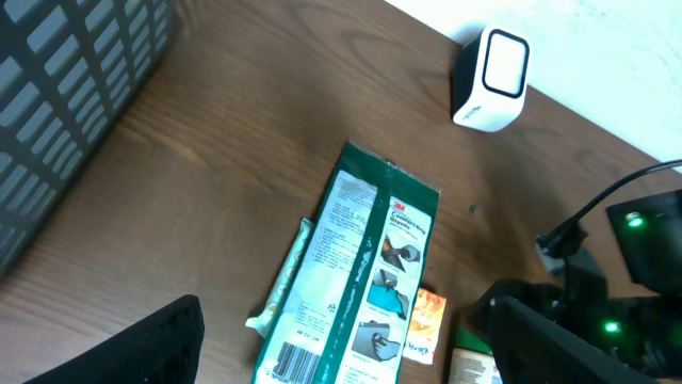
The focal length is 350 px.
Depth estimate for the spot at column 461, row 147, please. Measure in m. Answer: 0.507m.
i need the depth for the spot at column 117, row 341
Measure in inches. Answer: 2.6in.
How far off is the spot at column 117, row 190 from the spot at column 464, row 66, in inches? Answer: 18.2in.
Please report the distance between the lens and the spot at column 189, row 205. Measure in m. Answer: 0.354m.
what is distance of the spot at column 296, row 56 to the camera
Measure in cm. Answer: 44.7cm.
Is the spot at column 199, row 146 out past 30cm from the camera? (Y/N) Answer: Y.
